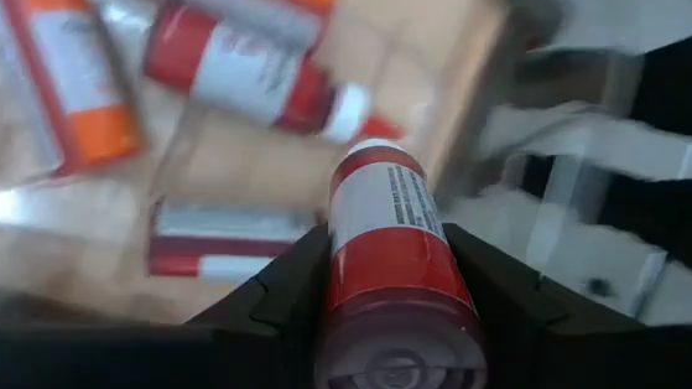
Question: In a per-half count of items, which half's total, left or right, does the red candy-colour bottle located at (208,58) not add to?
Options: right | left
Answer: right

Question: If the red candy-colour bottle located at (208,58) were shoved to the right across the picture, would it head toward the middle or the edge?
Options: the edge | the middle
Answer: the middle

